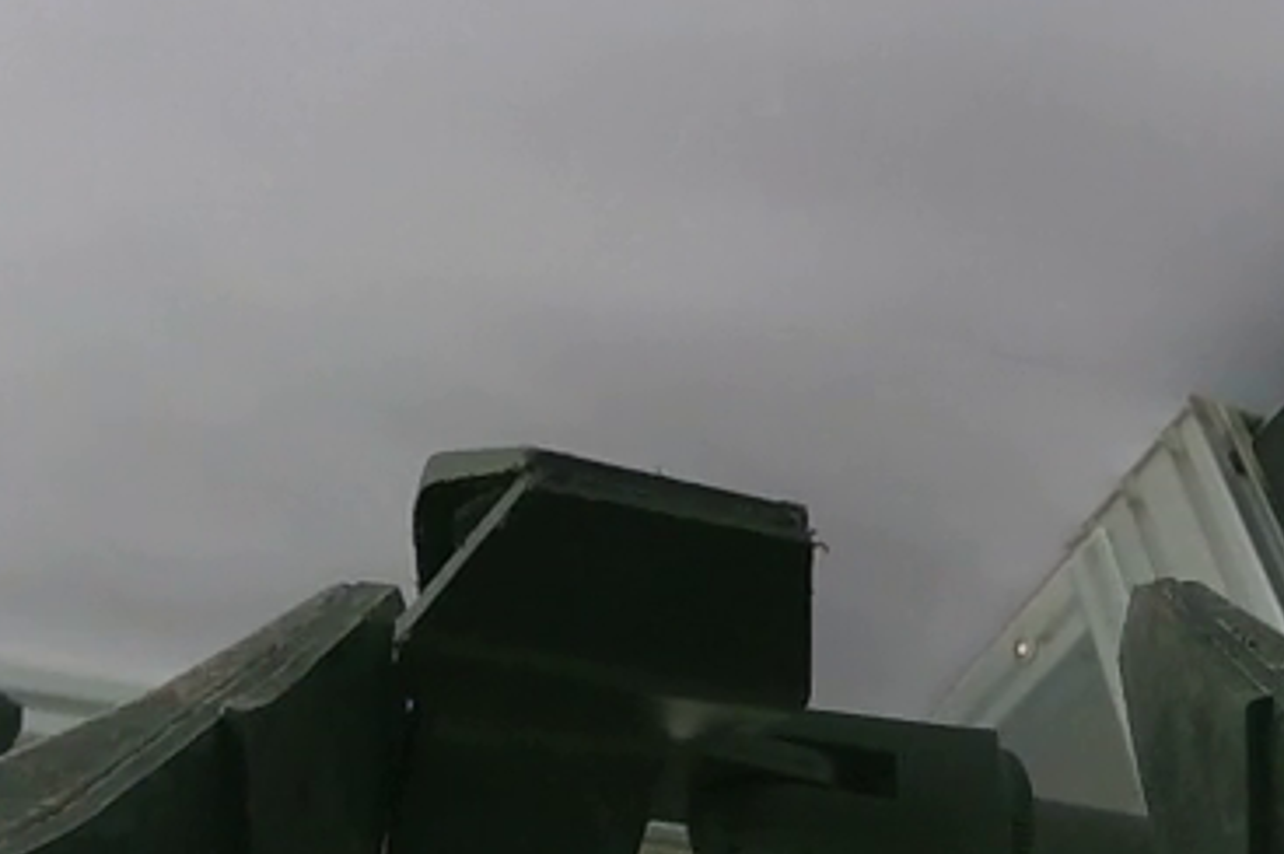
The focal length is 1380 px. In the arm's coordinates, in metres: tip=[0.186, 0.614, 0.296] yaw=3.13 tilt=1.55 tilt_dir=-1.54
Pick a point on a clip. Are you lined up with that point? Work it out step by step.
Clip: at (593, 726)
Where the gripper would land if lowered straight down: right of the image
Error right in the image ≈ -0.007 m
Error up in the image ≈ -0.014 m
Image right, in the arm's axes = (cos(yaw), sin(yaw)) = (cos(3.13), sin(3.13)) = (-1.000, 0.012)
Image up, in the arm's axes = (-sin(yaw), cos(yaw)) = (-0.012, -1.000)
Move = error right × image right + error up × image up = -0.007 × (-1.000, 0.012) + (-0.014) × (-0.012, -1.000) = (0.007, 0.014) m
New position = tip + move = (0.186, 0.614) + (0.007, 0.014) = (0.193, 0.628) m
Length of the move = √(0.007² + 0.014²) = 0.016 m
Lined up (within 0.02 m)? 0.016 < 0.02, so yes
